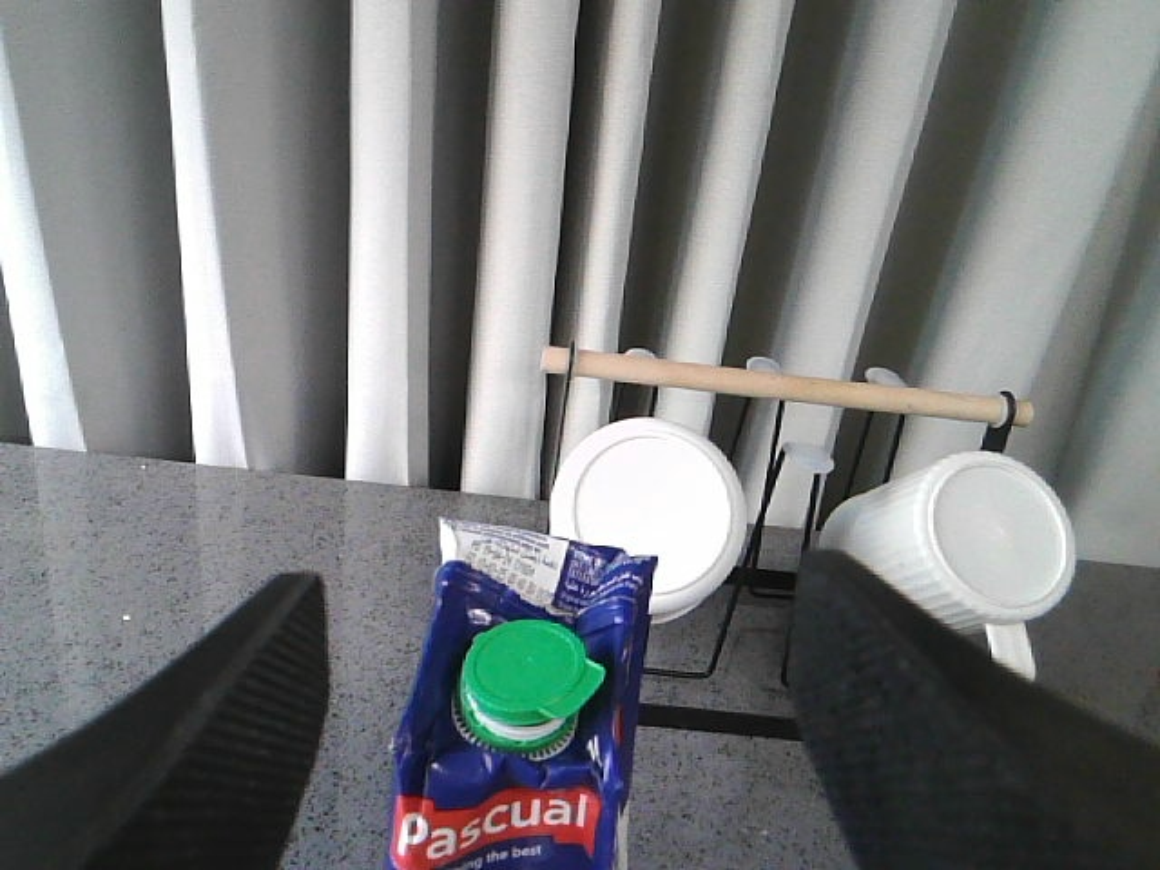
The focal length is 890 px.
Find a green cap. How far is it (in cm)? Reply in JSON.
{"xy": [530, 675], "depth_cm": 21.9}
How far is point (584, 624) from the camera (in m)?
0.24
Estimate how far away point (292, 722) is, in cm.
9.6
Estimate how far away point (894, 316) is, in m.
0.61
